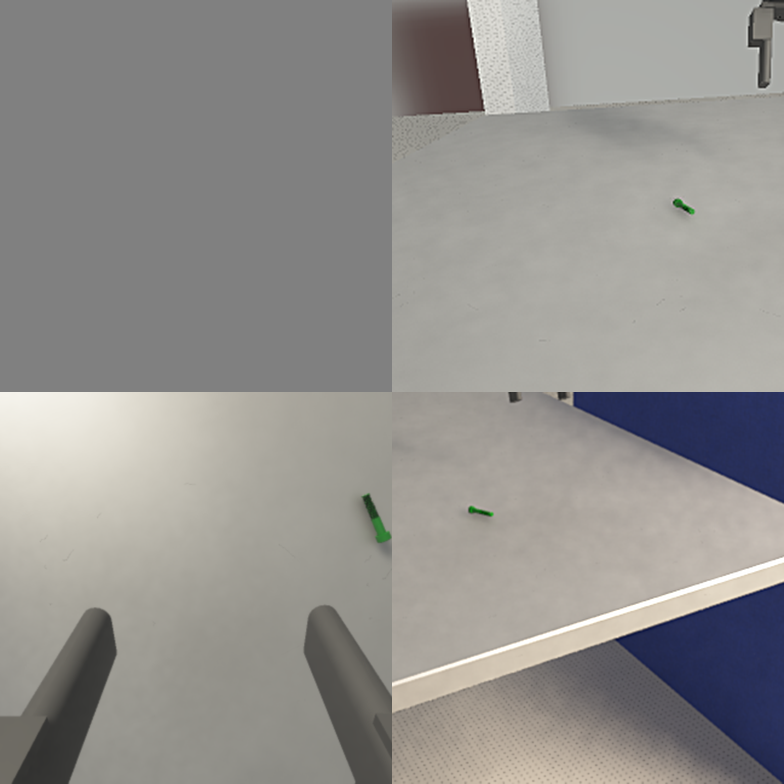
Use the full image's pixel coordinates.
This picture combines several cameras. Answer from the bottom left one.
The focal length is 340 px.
**Question:** Approach-axis distance from fingertips to the bolt, please. Answer in a sentence.
**Answer:** In the gripper's forward direction, the gap from the tips to the bolt measures 0.127 m.

**Question:** What planar nudge makes the fingers point straight at the bolt? Answer in a sentence.
**Answer:** The horizontal and vertical correction to target the bolt is 0.111 m right and 0.002 m up.

